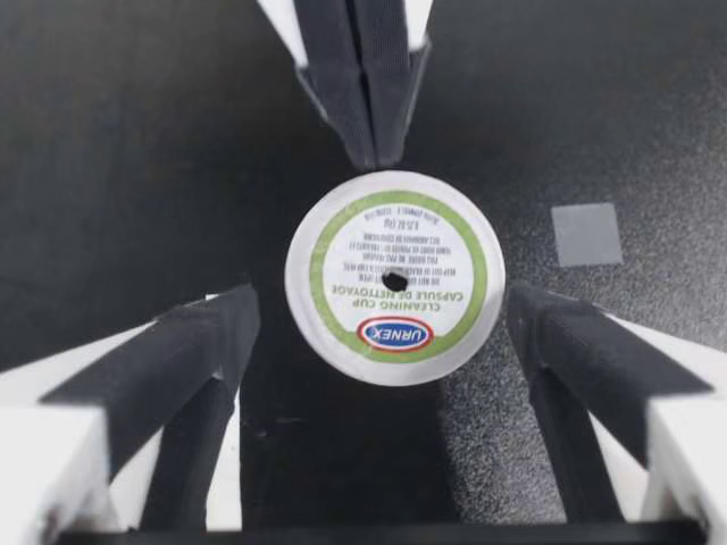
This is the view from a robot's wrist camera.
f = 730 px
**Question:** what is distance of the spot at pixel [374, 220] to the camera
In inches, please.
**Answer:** Close to 6.3 in.

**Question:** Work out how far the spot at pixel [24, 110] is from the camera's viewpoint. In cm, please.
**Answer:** Close to 21.0 cm.

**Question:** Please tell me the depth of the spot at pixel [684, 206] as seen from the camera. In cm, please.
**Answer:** 20.9 cm, roughly.

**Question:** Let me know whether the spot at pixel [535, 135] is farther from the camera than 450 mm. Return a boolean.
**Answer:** false

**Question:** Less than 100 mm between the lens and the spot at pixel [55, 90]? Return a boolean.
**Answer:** false

